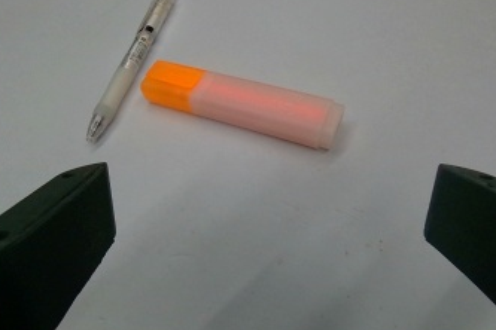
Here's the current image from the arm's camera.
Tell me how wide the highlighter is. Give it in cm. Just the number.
2.5
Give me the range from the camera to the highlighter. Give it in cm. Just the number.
16.3
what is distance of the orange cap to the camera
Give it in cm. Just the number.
18.4
